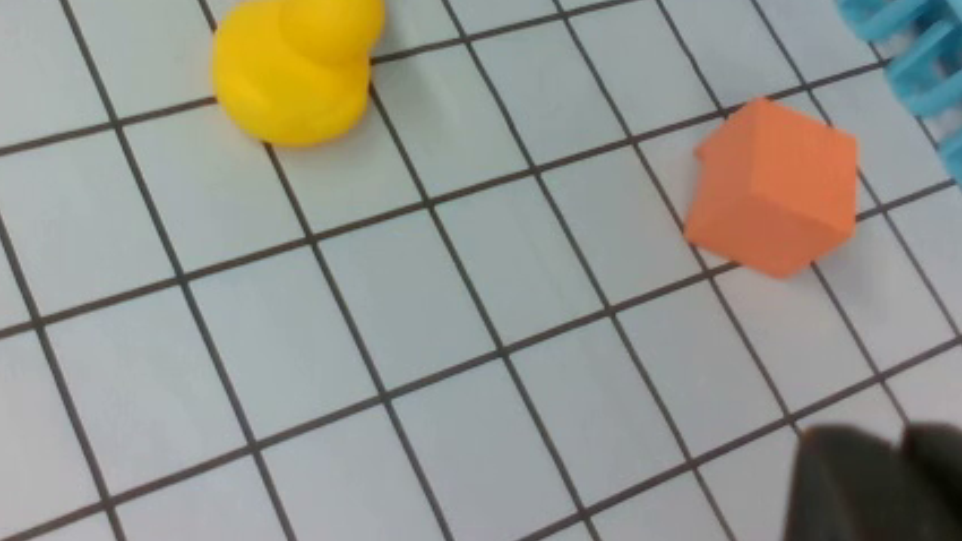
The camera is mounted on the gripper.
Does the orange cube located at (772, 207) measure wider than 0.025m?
Yep.
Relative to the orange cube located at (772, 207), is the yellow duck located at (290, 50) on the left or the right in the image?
left
